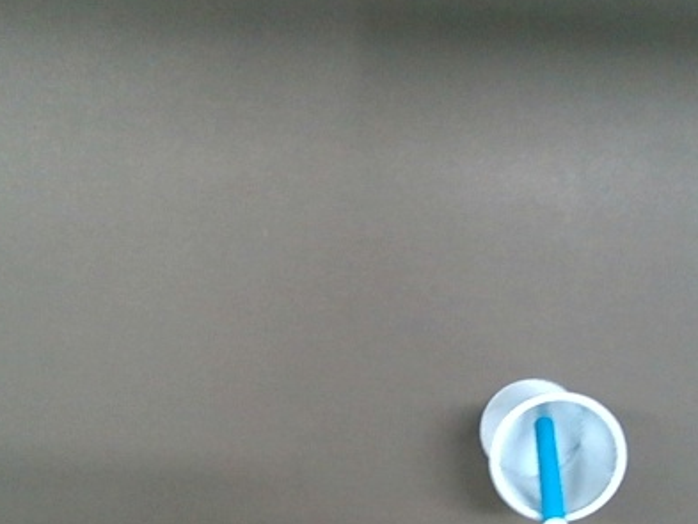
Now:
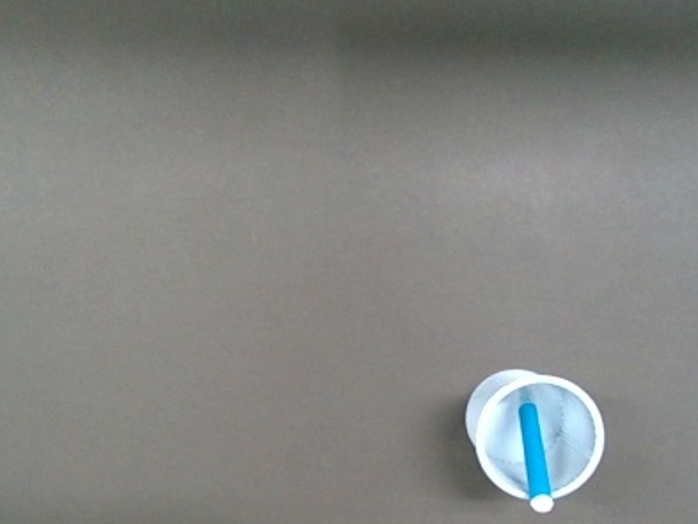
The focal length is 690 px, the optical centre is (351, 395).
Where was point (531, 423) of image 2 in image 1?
[547, 441]
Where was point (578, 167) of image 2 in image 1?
[609, 168]
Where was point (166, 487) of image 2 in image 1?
[168, 488]
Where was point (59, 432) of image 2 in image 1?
[60, 428]
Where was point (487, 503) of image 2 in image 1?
[499, 517]
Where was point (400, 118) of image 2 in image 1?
[422, 110]
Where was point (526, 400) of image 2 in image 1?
[543, 414]
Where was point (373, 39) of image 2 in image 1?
[396, 26]
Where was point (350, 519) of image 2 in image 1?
out of view
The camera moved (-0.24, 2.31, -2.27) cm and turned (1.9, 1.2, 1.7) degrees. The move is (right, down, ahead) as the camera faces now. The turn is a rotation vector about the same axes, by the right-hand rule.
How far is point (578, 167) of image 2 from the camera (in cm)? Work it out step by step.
Same point in image 1: (609, 168)
Lens distortion: small
With the camera's turn undone = (609, 168) rotated by (-1.9, -1.2, -1.7) degrees = (584, 187)
Shift in y = 187 − 167 = 20 px
Pixels from centre = 187 − 395 = -208 px
Depth = (focal length × move down − pixels from centre × move ahead) ÷ shift = (690 × 2.31 − (-208) × (-2.27)) ÷ 20 = (1593.9 − 472.16) ÷ 20 = 1121.74 ÷ 20 = 56.1 cm
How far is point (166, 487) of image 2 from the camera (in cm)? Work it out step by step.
Same point in image 1: (168, 488)
Lens distortion: small
With the camera's turn undone = (168, 488) rotated by (-1.9, -1.2, -1.7) degrees = (155, 518)
Shift in y = 518 − 487 = 31 px
Pixels from centre = 518 − 395 = 123 px
Depth = (focal length × move down − pixels from centre × move ahead) ÷ shift = (690 × 2.31 − 123 × (-2.27)) ÷ 31 = (1593.9 − (-279.21)) ÷ 31 = 1873.11 ÷ 31 = 60.4 cm
